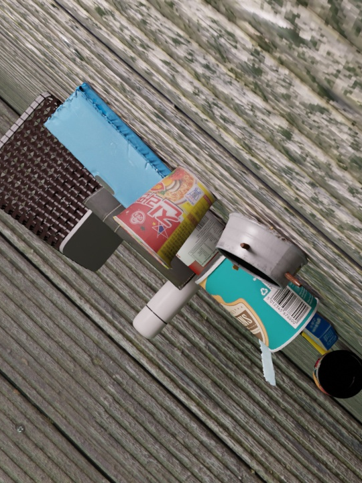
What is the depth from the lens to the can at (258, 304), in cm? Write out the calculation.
Opposite edges: (218, 257), (302, 330)
Real size parallel to the image plane ≈ 15.5 cm
Size in the image = sqrt((302 - 218)^2 + (330 - 257)^2) = 111 px
Focal length ≈ 620 px
Depth = focal length * real size / size in the image = 620 * 15.5 / 111 = 86.6 cm
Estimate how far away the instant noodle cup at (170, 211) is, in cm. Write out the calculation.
Opposite edges: (200, 179), (140, 244)
Real size parallel to the image plane ≈ 11.7 cm
Size in the image = sqrt((200 - 140)^2 + (244 - 179)^2) = 88 px
Depth = focal length * real size / size in the image = 620 * 11.7 / 88 = 82.4 cm
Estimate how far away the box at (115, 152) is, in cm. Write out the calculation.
Opposite edges: (62, 102), (148, 190)
Real size parallel to the image plane ≈ 17.3 cm
Size in the image = sqrt((148 - 62)^2 + (190 - 102)^2) = 123 px
Depth = focal length * real size / size in the image = 620 * 17.3 / 123 = 87.2 cm
